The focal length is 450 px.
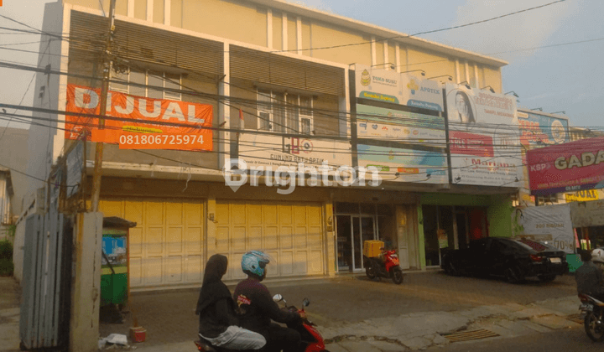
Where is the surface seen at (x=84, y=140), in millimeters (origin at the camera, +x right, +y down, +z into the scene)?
(-3654, -598, 7617)

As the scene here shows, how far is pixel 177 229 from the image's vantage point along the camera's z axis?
13273 mm

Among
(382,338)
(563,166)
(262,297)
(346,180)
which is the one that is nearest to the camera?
(262,297)

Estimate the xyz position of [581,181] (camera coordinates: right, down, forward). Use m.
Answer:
(10.50, 0.20, 17.03)

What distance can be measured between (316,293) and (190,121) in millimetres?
5819

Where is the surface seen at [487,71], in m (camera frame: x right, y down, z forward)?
(10.04, -5.64, 24.52)

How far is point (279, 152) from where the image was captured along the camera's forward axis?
44.5ft

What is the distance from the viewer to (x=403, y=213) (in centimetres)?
1795

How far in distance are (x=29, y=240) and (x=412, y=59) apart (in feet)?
62.1

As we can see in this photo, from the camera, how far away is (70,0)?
14.6m

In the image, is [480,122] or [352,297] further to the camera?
[480,122]

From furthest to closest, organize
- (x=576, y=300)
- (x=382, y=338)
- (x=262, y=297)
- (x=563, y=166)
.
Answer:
1. (x=563, y=166)
2. (x=576, y=300)
3. (x=382, y=338)
4. (x=262, y=297)

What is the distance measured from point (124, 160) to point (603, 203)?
15290mm

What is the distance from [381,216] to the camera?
57.8 feet

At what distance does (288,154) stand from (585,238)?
436 inches

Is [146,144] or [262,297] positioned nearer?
[262,297]

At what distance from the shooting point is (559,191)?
58.5ft

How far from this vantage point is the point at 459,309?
10.3m

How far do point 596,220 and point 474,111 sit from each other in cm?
582

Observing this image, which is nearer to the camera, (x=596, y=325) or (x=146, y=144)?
(x=596, y=325)

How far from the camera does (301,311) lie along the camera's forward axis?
489 cm

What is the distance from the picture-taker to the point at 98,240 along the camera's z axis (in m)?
7.05

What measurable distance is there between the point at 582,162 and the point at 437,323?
38.6 ft
